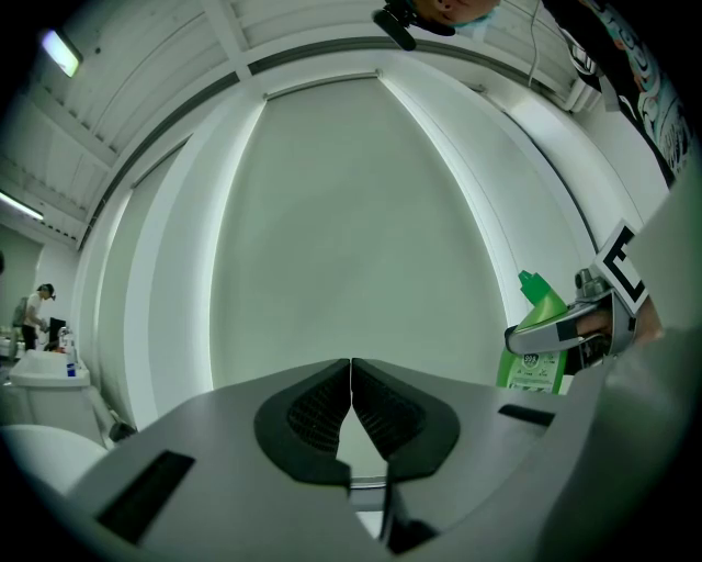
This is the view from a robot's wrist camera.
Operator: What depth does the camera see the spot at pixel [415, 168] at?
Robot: Roughly 474 mm from the viewpoint.
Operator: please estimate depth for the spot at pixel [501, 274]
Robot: Somewhere near 300 mm.
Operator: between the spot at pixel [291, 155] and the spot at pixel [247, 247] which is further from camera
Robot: The spot at pixel [291, 155] lies farther out.
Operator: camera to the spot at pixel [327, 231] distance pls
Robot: Around 450 mm.
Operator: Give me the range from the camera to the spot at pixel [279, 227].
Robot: I'd estimate 474 mm.
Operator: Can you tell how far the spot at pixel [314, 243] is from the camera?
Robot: The camera is 444 mm from the spot at pixel [314, 243].
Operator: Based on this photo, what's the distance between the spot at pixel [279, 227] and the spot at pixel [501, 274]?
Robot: roughly 608 mm
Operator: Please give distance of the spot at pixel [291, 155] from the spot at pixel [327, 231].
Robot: I'd say 469 mm.
